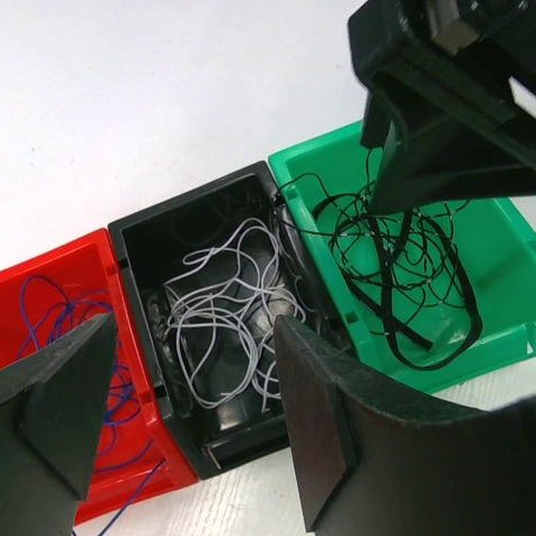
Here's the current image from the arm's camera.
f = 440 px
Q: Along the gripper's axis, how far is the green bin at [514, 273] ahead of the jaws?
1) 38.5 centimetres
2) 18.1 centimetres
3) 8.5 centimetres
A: 3) 8.5 centimetres
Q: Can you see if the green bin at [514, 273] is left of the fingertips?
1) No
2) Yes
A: 1) No
